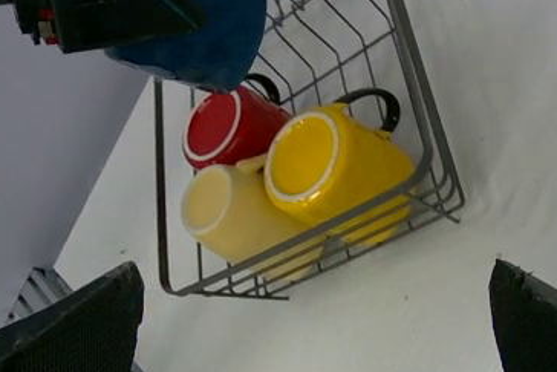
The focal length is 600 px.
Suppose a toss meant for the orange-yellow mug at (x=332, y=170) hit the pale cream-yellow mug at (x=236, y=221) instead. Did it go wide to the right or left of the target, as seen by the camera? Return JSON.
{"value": "left"}
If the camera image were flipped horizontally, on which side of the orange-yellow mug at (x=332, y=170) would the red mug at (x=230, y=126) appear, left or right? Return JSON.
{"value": "right"}
